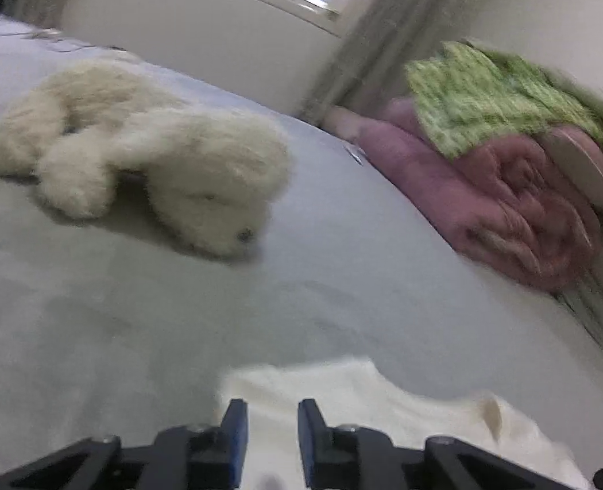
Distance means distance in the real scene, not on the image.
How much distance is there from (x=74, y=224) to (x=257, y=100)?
2030 mm

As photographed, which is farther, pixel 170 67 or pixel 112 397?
pixel 170 67

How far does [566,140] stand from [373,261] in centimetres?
61.1

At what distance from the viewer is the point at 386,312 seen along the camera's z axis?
0.414 meters

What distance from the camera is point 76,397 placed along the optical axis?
6.54 inches

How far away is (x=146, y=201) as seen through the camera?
0.361m

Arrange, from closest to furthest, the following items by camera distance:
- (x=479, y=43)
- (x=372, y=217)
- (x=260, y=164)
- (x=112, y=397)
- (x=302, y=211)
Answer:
(x=112, y=397)
(x=260, y=164)
(x=302, y=211)
(x=372, y=217)
(x=479, y=43)

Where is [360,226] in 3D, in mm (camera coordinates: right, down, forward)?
(85, -28, 620)

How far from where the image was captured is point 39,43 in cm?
81.6

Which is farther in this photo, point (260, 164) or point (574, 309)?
point (574, 309)

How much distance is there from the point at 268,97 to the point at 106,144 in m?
1.994

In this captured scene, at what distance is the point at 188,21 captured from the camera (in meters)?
1.920

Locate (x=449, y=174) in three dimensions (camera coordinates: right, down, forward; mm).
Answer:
(332, -163, 920)

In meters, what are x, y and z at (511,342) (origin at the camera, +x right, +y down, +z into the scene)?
(0.301, 0.128, 0.547)

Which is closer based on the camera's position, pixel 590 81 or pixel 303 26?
pixel 590 81

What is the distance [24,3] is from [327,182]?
6.349 ft

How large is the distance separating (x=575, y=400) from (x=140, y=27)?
2256 mm

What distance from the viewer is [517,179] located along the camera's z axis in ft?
2.794

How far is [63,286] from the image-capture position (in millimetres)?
222

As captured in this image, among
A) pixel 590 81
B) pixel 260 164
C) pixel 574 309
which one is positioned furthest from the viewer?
pixel 590 81

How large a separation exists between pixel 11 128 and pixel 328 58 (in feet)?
6.805

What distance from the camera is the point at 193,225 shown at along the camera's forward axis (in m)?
0.328

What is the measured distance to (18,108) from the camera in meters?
0.305
